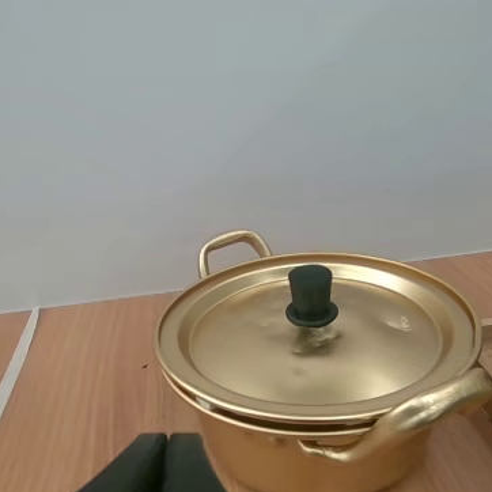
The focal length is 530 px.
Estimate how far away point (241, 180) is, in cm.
44.7
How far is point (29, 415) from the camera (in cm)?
36.0
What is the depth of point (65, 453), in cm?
32.4
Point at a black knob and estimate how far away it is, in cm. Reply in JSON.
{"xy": [311, 309], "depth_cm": 27.4}
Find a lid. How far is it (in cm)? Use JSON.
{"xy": [257, 340], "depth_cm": 27.6}
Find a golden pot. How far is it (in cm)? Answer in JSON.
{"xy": [317, 393], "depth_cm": 23.6}
